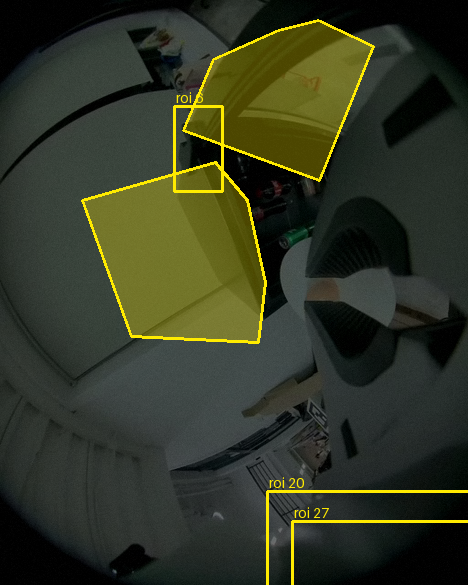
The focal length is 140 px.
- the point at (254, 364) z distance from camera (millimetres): 1065
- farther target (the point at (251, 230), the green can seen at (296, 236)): point at (251, 230)
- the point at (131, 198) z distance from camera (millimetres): 584
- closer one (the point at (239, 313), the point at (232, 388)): point at (239, 313)
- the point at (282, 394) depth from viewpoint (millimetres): 1274
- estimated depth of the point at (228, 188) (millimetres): 184
